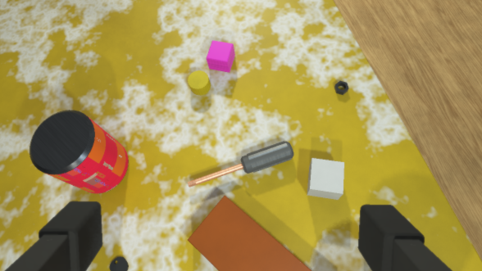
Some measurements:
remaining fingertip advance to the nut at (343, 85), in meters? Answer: 0.379
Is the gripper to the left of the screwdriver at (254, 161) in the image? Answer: Yep.
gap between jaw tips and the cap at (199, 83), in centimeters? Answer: 38.9
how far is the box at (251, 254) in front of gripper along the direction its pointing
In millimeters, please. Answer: 249
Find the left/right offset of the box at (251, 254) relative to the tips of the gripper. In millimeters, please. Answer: right by 23
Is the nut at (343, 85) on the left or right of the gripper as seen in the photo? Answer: right
